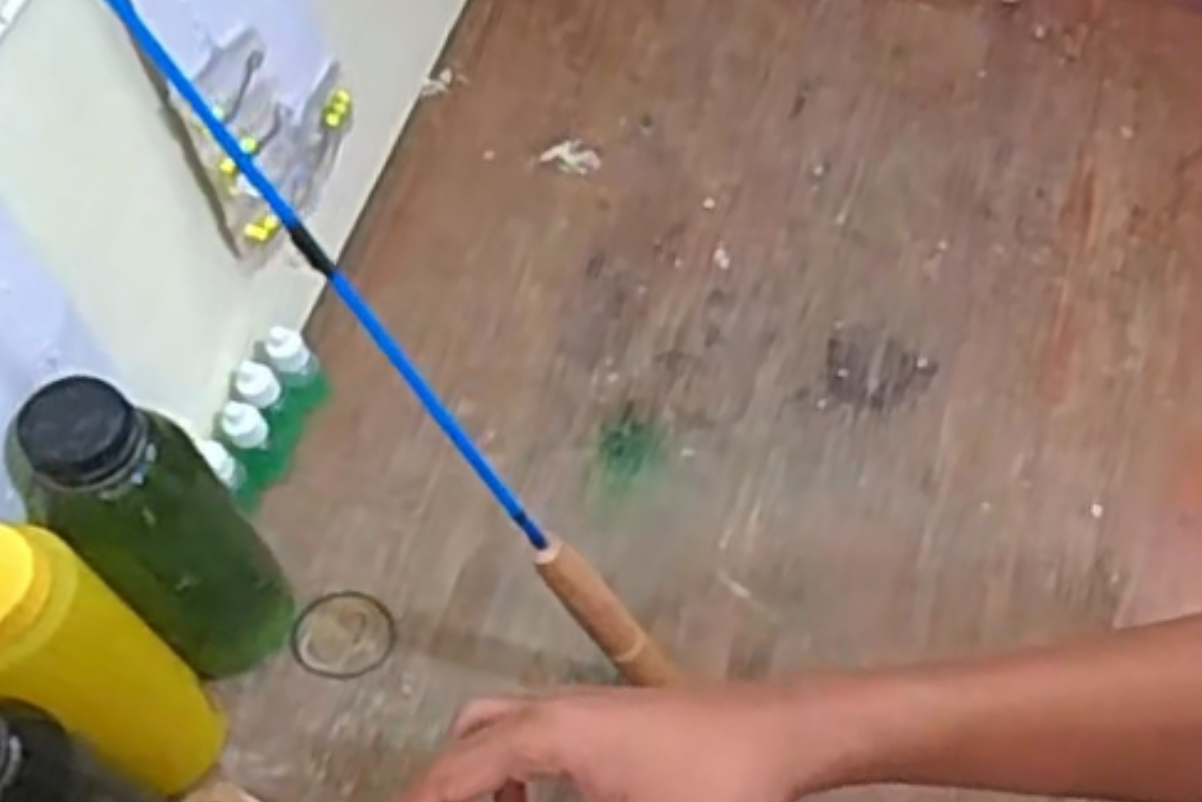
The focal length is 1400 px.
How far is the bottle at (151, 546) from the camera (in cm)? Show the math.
Endpoints: (25, 400), (287, 644)
Real span ~ 15.3 cm
Span in pixels = sqrt((287 - 25)**2 + (644 - 400)**2) = 358 px
Distance from the camera = focal length * real span / span in pixels = 1400 * 15.3 / 358 = 59.8 cm
